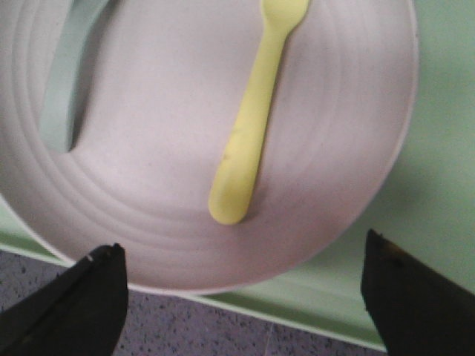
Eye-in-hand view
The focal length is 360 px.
Operator: Does the part of the plate at (x=148, y=148) lie within pixel columns width / 2 to width?
1. no
2. yes
Robot: 1
Operator: If a pan meant to centre the plate at (x=148, y=148) went the right way but far too far, which edge of the view would the plate at (x=148, y=148) drift toward, left or right?
1. right
2. left
Robot: 1
Operator: In the camera's view, which way would the fork at (x=252, y=126) need to slide to line up with the spoon at (x=67, y=81): right or left?
1. right
2. left
Robot: 2
Operator: On which side should I place a label so it stays clear of the spoon at (x=67, y=81), right or left?
1. right
2. left
Robot: 1
